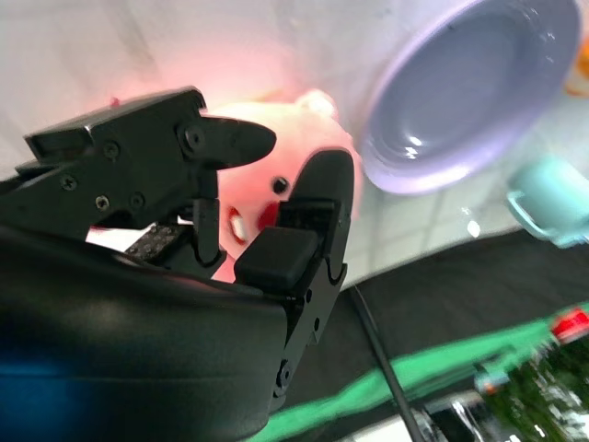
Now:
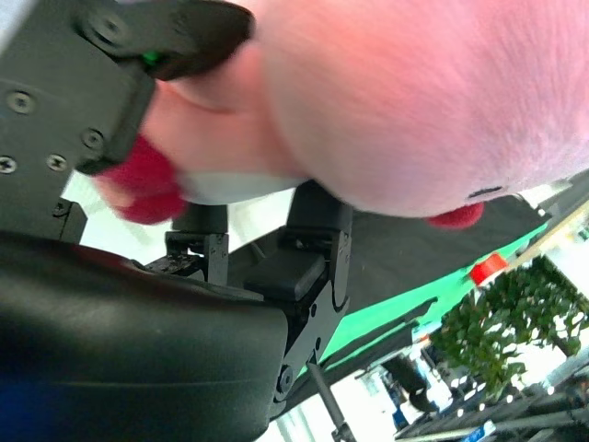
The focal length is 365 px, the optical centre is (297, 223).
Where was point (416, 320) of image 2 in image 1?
[484, 368]
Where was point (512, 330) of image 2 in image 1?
[577, 397]
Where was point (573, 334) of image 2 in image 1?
out of view
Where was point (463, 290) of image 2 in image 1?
[538, 342]
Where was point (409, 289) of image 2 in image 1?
[490, 333]
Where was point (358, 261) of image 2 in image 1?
[442, 299]
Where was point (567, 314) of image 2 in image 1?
out of view
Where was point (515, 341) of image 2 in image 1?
[581, 411]
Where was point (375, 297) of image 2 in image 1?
[456, 337]
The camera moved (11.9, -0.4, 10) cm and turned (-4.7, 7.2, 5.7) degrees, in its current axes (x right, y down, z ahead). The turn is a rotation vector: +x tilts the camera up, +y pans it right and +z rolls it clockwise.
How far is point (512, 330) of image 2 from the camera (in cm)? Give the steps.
In image 1: (577, 397)
Lens distortion: small
Without the rotation = (577, 397) rotated by (4.7, -7.2, -5.7) degrees = (516, 326)
Disparity in x = 516 − 512 = 4 px, too small to triangulate
Depth by eye ≈ 465.9 cm
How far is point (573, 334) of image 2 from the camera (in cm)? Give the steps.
In image 1: out of view, so can't triangulate
Depth by eye ≈ 429.4 cm
